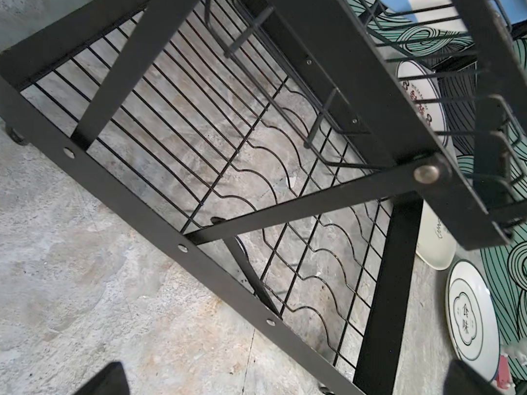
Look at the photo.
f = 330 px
Prompt: how far to the dish rack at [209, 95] from gripper tips in each direction
Roughly is fine.
Response: 8 cm left, 1 cm up and 30 cm forward

